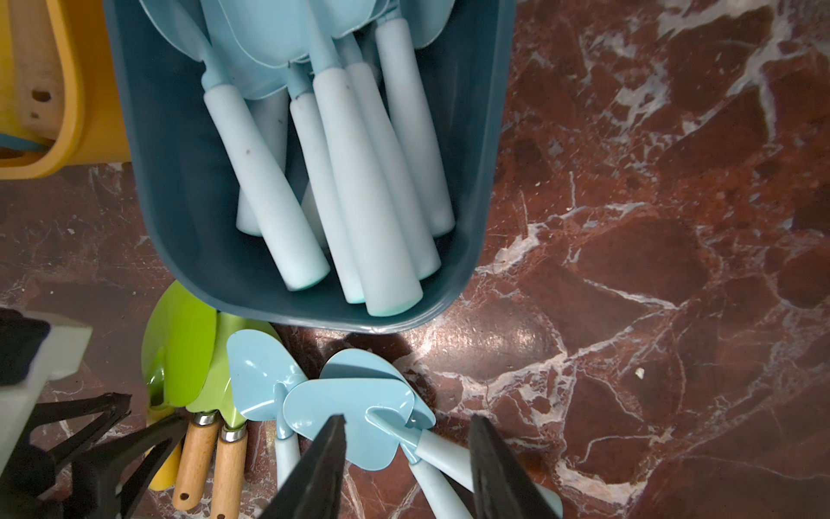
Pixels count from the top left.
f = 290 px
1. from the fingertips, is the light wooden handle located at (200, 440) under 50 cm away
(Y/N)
Y.
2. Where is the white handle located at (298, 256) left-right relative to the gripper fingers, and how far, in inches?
Left 2.3 in.
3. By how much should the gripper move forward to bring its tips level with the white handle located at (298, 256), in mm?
78 mm.
